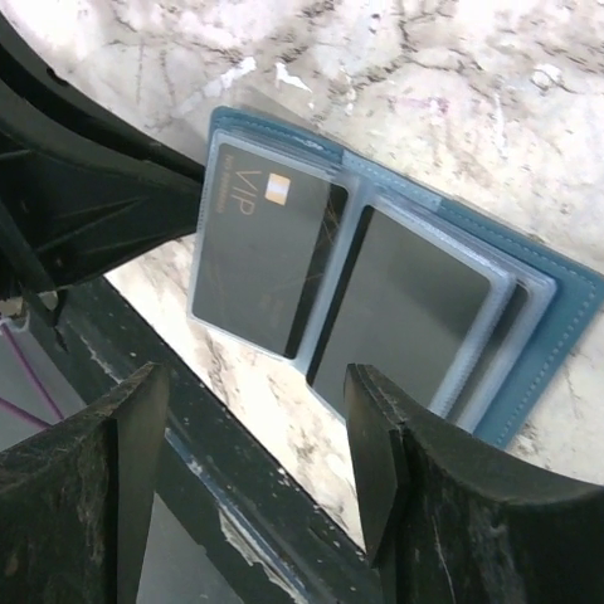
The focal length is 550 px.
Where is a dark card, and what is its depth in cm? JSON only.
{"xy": [409, 298], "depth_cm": 18.7}
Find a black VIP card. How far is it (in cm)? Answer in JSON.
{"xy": [276, 208], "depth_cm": 21.8}
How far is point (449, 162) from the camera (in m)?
0.180
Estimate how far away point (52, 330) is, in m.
0.431
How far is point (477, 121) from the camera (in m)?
0.170
